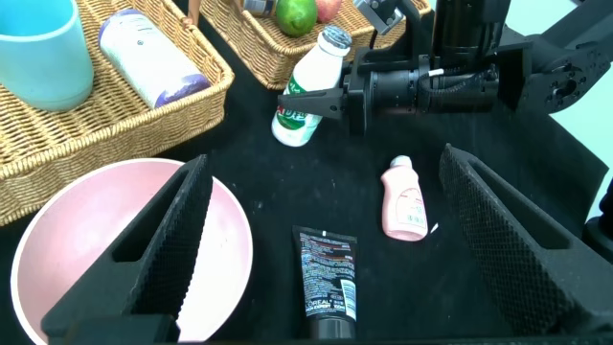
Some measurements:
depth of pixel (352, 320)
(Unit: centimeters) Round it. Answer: 27cm
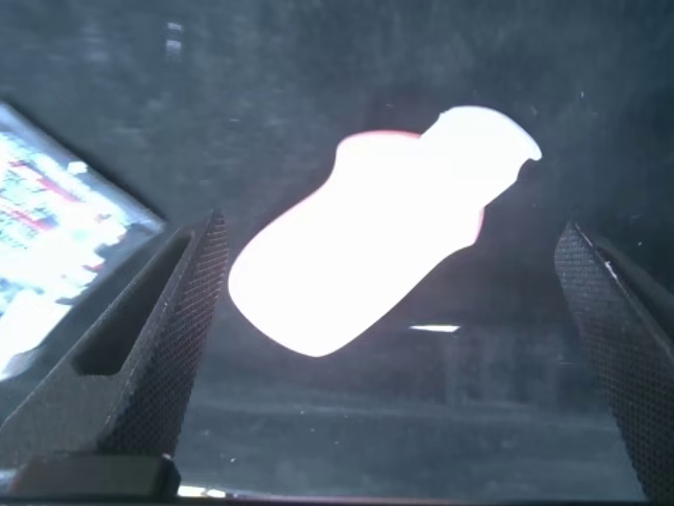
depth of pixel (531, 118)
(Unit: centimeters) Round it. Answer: 13cm
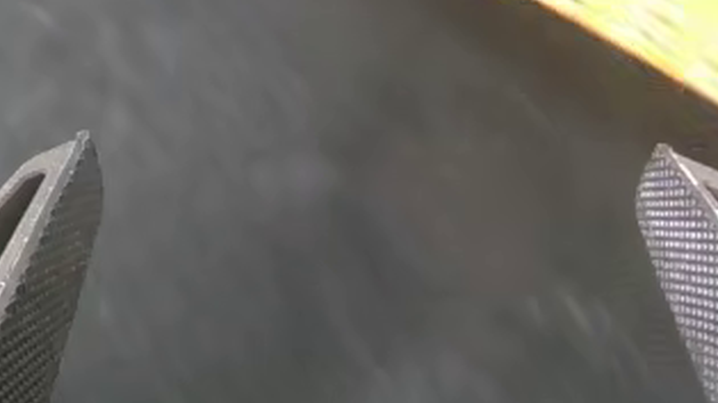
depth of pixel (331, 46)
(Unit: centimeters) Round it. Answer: 28cm
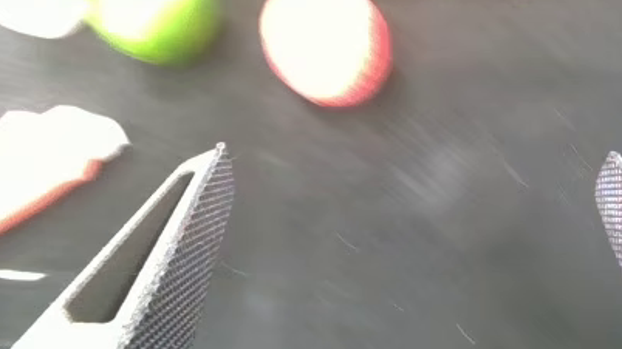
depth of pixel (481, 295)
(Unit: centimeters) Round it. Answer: 25cm
